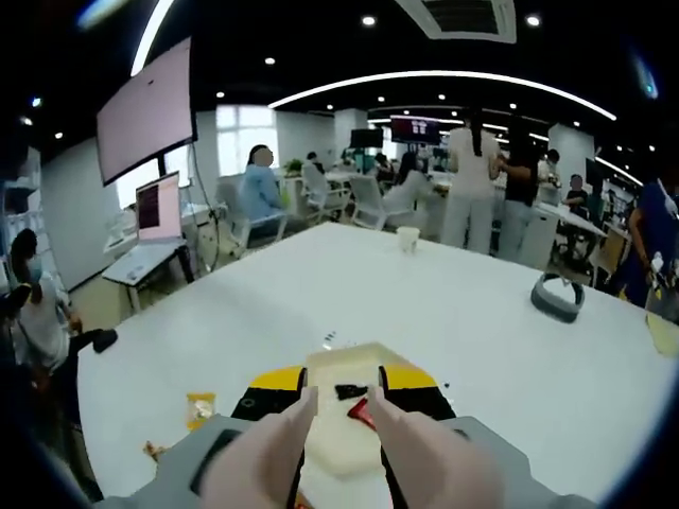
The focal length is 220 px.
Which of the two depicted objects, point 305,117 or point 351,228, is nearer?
point 351,228

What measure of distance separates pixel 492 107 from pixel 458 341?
5973 mm

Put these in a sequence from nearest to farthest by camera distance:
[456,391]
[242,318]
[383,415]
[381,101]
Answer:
[383,415] < [456,391] < [242,318] < [381,101]

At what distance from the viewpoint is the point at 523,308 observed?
0.431 metres

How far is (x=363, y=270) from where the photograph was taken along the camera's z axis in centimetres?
63.9

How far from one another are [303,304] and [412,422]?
1.521 feet

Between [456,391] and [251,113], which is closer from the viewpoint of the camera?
[456,391]

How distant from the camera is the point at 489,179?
4.105ft

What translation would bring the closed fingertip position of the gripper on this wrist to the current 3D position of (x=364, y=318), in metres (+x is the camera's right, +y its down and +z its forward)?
(0.032, 0.061, 0.327)

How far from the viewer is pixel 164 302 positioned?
49.4cm

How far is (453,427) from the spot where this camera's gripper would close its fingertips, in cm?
8.0

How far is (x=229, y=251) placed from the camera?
2.748 m

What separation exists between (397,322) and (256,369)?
11.25 inches

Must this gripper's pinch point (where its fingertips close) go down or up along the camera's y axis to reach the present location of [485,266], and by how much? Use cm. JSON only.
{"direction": "up", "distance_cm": 4.2}

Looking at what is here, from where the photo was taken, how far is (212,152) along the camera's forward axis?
3.742 meters

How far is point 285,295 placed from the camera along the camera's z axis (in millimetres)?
537

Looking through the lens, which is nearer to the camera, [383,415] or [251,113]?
[383,415]

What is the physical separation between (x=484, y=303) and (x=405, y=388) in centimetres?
50.5

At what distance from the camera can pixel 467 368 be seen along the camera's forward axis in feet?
1.034

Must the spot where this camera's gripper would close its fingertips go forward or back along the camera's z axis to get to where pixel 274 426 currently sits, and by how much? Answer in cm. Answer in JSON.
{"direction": "back", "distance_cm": 7.7}

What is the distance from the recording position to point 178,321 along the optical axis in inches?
16.89

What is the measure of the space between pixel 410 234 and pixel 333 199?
81.47 inches

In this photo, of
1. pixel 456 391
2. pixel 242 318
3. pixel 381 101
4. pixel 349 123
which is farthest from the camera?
pixel 349 123

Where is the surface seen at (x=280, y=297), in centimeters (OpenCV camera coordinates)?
(-15.4, 8.6, 53.1)

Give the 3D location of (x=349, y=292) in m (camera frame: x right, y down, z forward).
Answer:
(0.015, 0.072, 0.544)

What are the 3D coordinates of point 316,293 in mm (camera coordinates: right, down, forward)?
(-65, 75, 544)

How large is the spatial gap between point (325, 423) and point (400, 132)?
2.837 m
